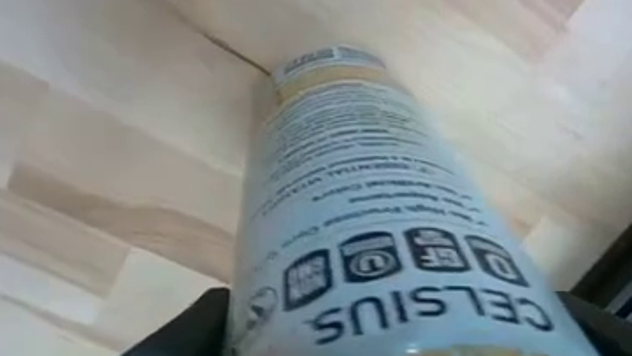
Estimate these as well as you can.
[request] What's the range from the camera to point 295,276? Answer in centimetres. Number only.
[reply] 8.3
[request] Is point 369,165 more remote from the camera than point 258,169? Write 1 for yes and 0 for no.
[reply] 0
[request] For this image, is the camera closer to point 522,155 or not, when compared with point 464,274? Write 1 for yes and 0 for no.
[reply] 0
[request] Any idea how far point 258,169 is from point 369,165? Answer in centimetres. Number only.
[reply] 3.4
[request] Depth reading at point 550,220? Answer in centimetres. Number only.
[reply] 23.6
